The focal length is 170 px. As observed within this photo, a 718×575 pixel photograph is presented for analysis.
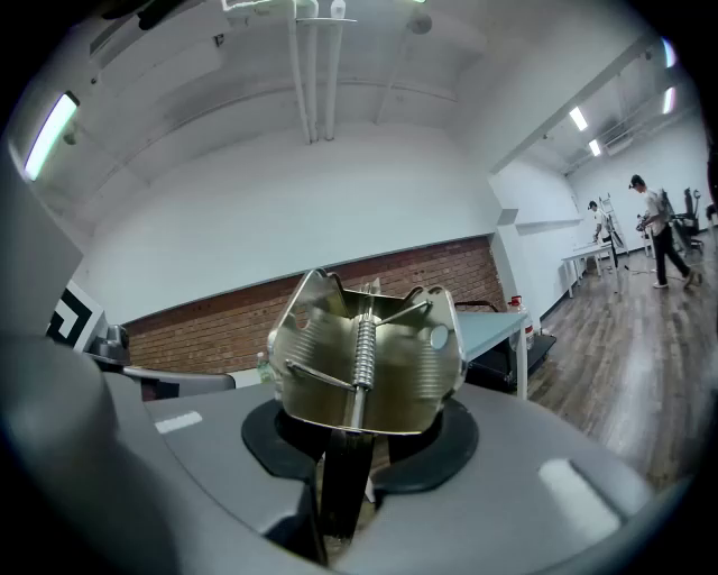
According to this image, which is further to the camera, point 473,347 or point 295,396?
point 473,347

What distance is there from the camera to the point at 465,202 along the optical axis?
149.3cm

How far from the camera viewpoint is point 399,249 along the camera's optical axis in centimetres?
131.7

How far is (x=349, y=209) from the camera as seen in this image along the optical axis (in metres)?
1.276

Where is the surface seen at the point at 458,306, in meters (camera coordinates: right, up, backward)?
(0.927, -0.208, -1.442)

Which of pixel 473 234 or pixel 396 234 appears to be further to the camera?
pixel 473 234

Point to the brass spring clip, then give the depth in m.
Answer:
(366, 356), 0.096 m

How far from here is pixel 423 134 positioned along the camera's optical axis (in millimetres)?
1573

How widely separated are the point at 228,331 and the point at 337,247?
3.622 feet

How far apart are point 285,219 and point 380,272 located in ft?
2.860

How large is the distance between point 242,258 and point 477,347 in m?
1.534

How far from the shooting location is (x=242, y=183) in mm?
1163

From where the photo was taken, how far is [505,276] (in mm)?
1517

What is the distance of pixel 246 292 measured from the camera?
1.184 m

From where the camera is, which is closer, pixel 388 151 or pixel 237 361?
pixel 237 361

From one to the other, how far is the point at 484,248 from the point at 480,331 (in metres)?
1.331

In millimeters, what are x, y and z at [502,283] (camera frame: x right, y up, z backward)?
(1612, 4, -1571)

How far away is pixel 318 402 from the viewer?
0.070m
